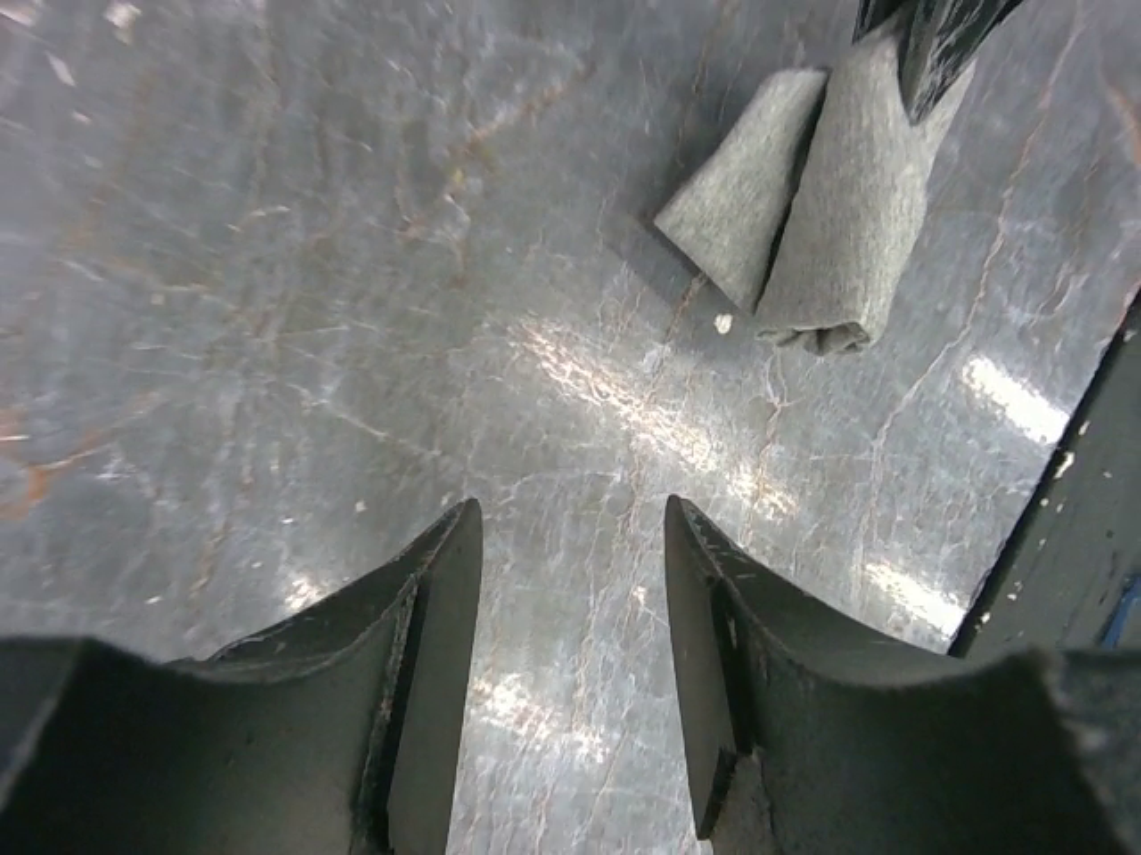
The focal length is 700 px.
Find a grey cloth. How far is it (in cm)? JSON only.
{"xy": [726, 214], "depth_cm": 21.0}
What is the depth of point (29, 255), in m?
0.19
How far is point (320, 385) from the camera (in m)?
0.21
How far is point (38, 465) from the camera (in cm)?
19.3
